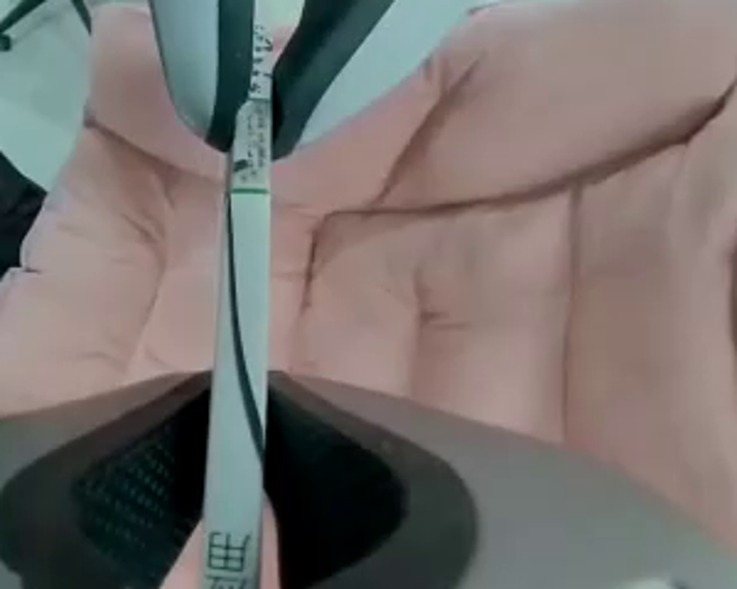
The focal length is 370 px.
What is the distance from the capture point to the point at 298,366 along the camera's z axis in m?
0.45

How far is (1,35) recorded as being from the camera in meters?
0.83

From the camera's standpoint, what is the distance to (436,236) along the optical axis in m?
0.41

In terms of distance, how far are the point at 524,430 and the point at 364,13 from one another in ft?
1.16

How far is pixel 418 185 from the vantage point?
0.40 m

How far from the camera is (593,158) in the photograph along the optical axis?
309 millimetres

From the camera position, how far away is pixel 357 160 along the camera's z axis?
0.38 metres

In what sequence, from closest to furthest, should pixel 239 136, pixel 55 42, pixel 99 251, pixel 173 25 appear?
pixel 173 25, pixel 239 136, pixel 99 251, pixel 55 42

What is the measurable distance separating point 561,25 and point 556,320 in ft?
0.84

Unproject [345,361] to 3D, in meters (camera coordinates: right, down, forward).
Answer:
(-0.025, 0.076, 0.436)

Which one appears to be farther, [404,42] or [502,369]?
[502,369]

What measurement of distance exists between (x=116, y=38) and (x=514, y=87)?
453 millimetres

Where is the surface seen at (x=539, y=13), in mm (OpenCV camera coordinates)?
(178, -242, 290)

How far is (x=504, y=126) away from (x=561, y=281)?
5.74 inches

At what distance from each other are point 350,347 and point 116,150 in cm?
40.0

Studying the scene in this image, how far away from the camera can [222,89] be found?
0.216 ft

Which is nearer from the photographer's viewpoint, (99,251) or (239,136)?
(239,136)

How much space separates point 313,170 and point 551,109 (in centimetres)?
24.0

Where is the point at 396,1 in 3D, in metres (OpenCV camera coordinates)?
(0.010, -0.058, 0.063)

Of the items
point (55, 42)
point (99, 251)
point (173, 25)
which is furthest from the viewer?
point (55, 42)

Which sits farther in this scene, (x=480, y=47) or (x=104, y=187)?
(x=104, y=187)

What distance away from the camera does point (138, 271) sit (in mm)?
415

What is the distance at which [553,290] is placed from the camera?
1.139ft
